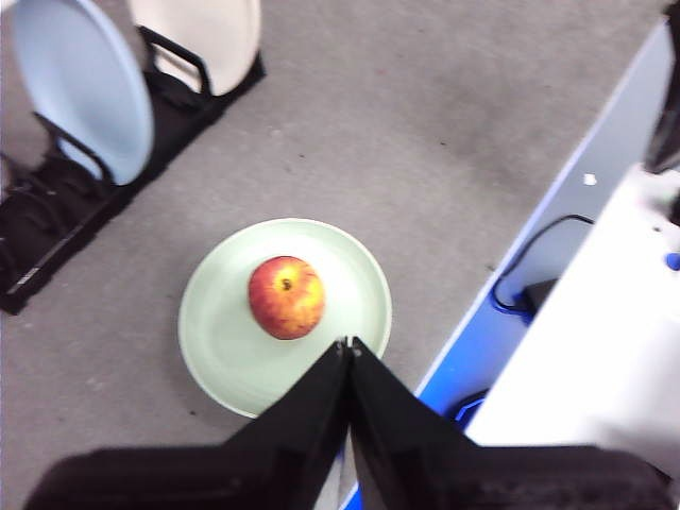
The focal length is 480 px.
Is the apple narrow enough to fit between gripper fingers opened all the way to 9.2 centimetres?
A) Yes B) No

A) Yes

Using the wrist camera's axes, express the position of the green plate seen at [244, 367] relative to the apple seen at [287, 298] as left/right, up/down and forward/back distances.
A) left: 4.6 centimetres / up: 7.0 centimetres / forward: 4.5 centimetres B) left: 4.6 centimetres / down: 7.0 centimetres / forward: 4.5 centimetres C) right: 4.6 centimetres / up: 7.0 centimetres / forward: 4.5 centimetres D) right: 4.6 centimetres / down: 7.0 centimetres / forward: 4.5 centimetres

B) left: 4.6 centimetres / down: 7.0 centimetres / forward: 4.5 centimetres

